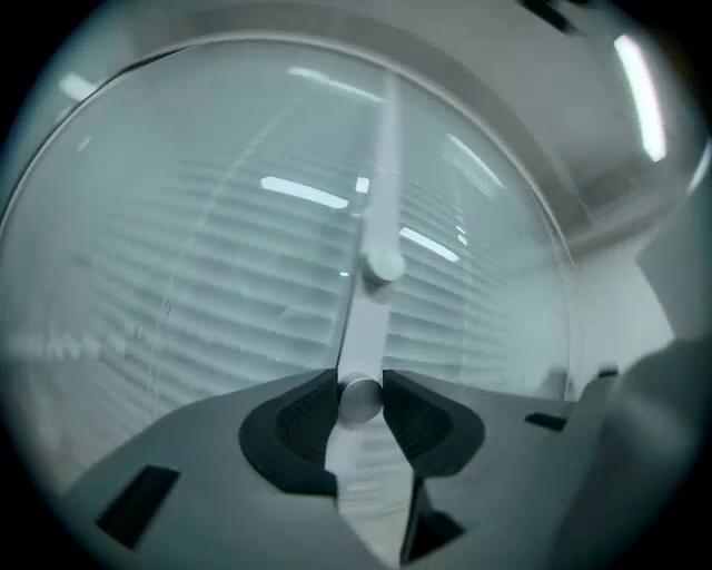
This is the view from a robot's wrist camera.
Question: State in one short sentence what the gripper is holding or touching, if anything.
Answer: The gripper's dark fingers appear to be closed around a pale bar with a round fitting on it.

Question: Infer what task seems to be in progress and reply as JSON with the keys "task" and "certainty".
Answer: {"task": "gripping or moving a white bar with round fittings in front of a large, shiny surface", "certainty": "low"}

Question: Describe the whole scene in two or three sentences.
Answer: A wide-angle view shows a large, rounded, glossy surface with bright light strips and horizontal slats like window blinds visible on or through it. A white bar with round fittings runs up the middle, and the dark fingers of a gripper sit on either side of its lower part. Part of a pale room with a bright ceiling light is visible at the upper right.

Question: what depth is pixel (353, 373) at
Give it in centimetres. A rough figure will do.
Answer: 10 centimetres.

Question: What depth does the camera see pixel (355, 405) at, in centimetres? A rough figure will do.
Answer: 9 centimetres.

